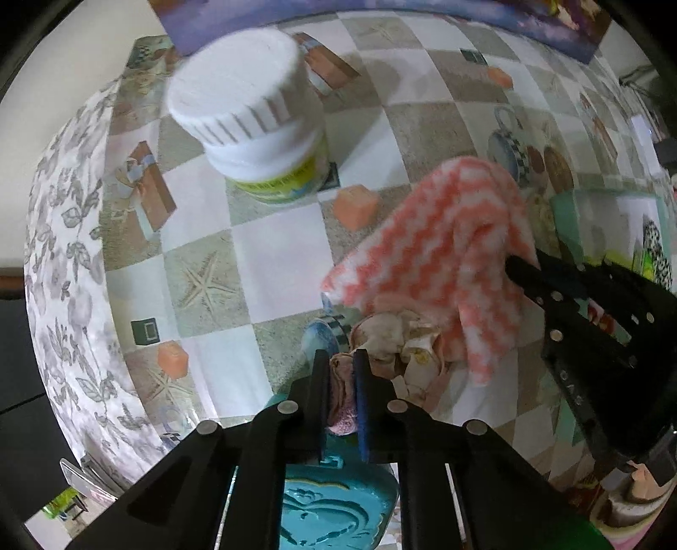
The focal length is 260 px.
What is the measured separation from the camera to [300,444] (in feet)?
0.215

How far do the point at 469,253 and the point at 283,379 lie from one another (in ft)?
0.473

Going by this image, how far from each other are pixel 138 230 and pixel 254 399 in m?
0.164

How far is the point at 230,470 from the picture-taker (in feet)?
0.197

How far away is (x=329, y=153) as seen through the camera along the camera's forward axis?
160mm

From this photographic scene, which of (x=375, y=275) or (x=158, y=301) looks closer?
(x=375, y=275)

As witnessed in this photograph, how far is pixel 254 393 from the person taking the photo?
0.559ft

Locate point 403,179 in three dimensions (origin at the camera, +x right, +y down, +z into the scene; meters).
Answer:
(0.044, -0.075, 0.159)

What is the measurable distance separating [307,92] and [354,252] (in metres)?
0.093

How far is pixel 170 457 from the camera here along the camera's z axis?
0.164ft

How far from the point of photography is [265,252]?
165mm

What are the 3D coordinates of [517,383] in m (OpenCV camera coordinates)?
(0.147, 0.075, 0.165)

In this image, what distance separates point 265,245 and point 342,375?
100 mm

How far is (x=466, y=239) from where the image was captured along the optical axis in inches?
5.31

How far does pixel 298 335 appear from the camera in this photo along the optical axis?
0.548 ft

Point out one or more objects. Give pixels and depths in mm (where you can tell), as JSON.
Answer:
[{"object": "teal embossed box", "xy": [334, 516]}, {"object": "jar", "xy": [249, 114], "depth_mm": 63}, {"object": "tablecloth", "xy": [275, 262], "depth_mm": 165}]

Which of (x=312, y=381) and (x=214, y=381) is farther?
(x=214, y=381)
